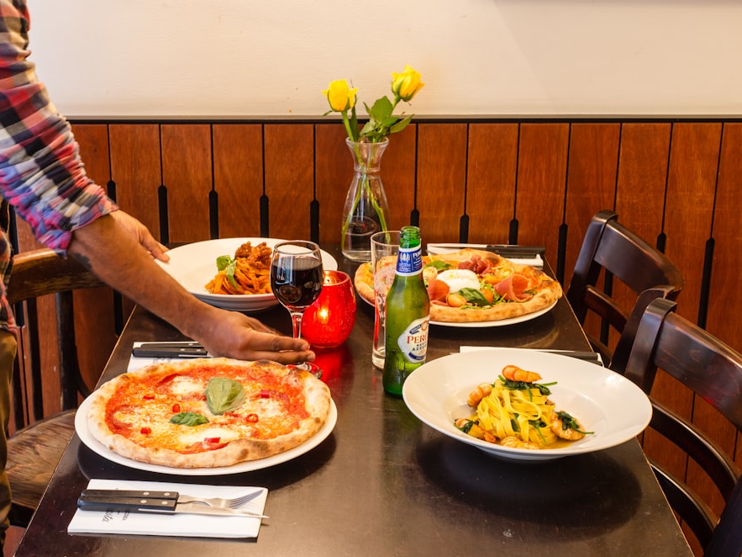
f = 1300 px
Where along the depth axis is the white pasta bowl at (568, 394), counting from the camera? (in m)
1.6 m
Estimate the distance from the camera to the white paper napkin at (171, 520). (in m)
1.4 m
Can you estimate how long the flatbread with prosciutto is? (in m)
0.3 m
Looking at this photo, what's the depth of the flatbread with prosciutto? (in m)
2.0 m
